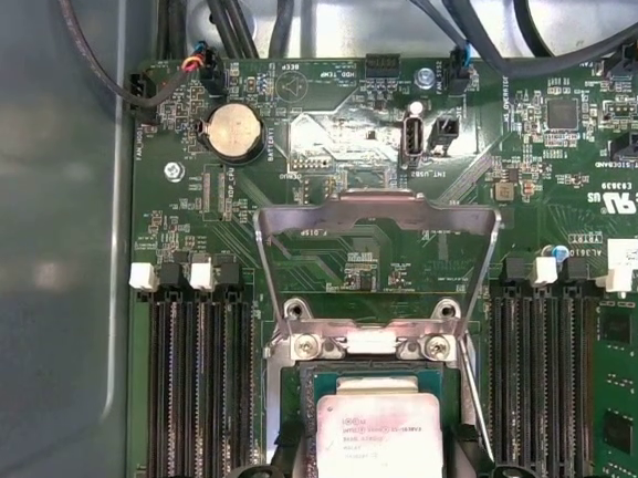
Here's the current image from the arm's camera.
I'm about to grab the chip near (561, 110). How wide is it? Measure in inches.

0.4 in.

What depth would a depth sensor at the camera report for the chip near (561, 110)? Measure in inches.

6.5 in.

In this picture, how far from the camera is the green motherboard? Measure in inches.

6.4 in.

